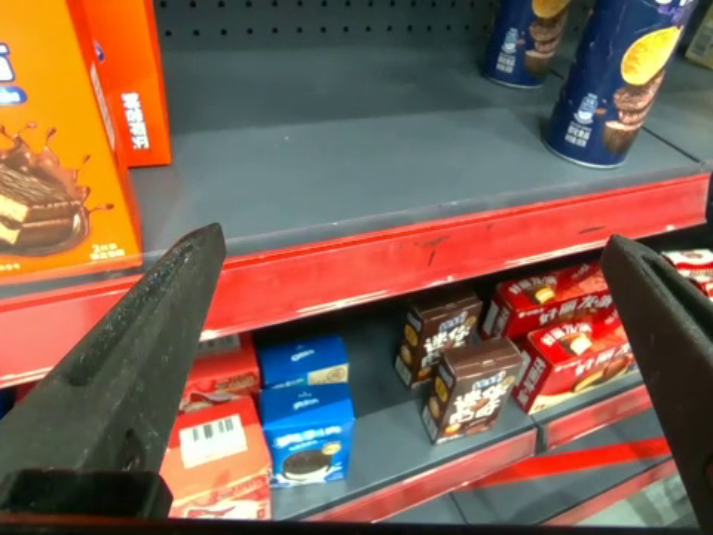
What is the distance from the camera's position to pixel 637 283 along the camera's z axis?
10.8 cm

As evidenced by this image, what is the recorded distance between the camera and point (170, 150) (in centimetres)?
31.3

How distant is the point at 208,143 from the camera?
34.2 cm

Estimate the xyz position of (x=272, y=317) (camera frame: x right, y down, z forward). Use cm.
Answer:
(-4.7, 2.9, 28.1)

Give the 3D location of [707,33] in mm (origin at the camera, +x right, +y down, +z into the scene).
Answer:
(443, -295, 589)

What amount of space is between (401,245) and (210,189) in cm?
12.3

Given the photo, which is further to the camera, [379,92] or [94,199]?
[379,92]

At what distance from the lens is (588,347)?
64.2 cm

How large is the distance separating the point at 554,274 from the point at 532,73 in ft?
1.17

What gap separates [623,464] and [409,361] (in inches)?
27.88

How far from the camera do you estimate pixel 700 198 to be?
15.57 inches

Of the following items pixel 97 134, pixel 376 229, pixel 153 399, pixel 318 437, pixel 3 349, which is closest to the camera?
pixel 153 399

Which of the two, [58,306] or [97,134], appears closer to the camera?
[97,134]

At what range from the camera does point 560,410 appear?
68.9 centimetres

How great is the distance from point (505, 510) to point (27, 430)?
1.06 meters

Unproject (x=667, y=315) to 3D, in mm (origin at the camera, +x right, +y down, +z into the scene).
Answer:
(64, 10, 96)

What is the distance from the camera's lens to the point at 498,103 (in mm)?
445

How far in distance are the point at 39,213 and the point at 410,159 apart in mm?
230

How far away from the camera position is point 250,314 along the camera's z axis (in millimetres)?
275

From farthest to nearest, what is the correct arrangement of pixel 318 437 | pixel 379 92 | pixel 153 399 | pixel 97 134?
pixel 318 437 → pixel 379 92 → pixel 97 134 → pixel 153 399

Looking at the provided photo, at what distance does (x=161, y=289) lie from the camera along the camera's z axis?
10.1cm

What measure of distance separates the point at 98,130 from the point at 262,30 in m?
0.34

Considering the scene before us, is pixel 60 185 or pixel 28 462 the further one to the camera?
pixel 60 185
